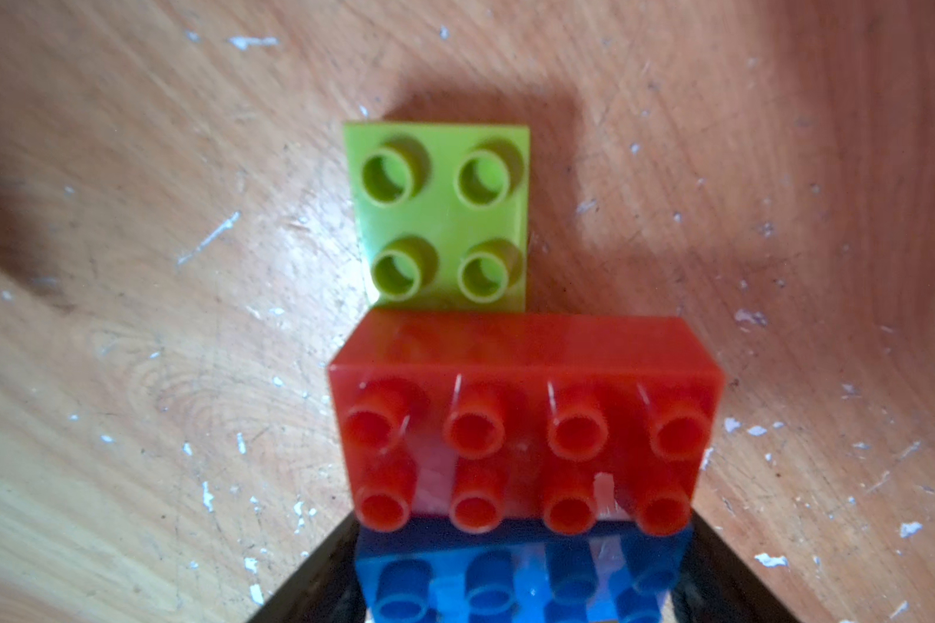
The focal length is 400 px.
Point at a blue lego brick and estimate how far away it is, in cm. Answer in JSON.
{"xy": [449, 584], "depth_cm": 8.0}
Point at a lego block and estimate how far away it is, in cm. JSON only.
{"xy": [438, 179], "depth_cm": 7.2}
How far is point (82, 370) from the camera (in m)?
0.11
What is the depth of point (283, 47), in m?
0.08
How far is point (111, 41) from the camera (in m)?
0.08
